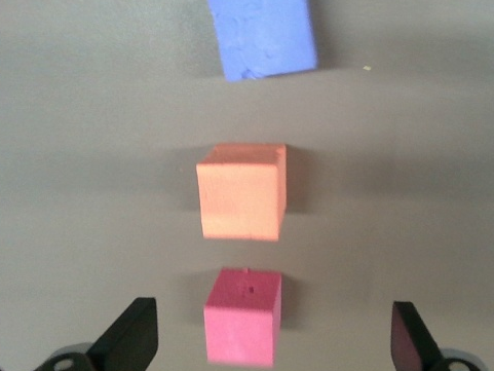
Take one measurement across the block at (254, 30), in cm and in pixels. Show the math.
Physical size ≈ 6.1 cm
Edges: (217, 38), (309, 20)
Size in pixels = √((309 − 217)² + (38 − 20)²) = 94 px
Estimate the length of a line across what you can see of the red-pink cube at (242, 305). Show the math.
Physical size ≈ 8.5 cm
Edges: (239, 364), (245, 268)
Size in pixels = √((245 − 239)² + (364 − 268)²) = 96 px
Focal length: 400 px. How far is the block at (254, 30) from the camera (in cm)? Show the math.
Depth = focal length × physical size ÷ size in pixels = 400 × 6.1 ÷ 94 = 26.0 cm
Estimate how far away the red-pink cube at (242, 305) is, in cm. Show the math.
Depth = focal length × physical size ÷ size in pixels = 400 × 8.5 ÷ 96 = 35.4 cm
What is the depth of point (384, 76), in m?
0.32
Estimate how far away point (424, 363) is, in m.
0.12
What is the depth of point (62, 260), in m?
0.40
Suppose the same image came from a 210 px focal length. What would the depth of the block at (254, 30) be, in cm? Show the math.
Depth = focal length × physical size ÷ size in pixels = 210 × 6.1 ÷ 94 = 13.6 cm
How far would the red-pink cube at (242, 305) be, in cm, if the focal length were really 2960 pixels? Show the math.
Depth = focal length × physical size ÷ size in pixels = 2960 × 8.5 ÷ 96 = 262.1 cm
